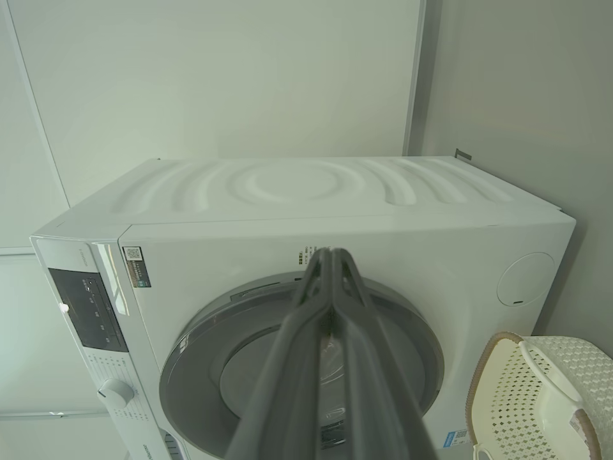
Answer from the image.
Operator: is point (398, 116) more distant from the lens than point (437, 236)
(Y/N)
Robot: Y
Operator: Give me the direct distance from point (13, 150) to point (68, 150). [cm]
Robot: 16 cm
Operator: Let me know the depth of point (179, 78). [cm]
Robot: 96 cm
